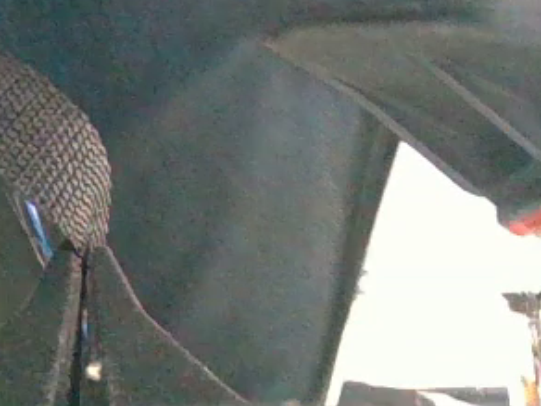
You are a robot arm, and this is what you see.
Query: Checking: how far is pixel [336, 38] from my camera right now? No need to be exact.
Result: Depth: 23 centimetres.
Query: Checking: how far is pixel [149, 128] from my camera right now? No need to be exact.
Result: Depth: 27 centimetres.
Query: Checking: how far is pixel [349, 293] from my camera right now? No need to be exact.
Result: Depth: 30 centimetres.
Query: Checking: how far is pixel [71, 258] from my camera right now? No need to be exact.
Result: Depth: 13 centimetres.
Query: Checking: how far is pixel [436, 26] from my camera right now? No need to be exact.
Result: Depth: 22 centimetres.
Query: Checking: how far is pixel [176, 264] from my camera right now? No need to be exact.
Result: Depth: 30 centimetres.
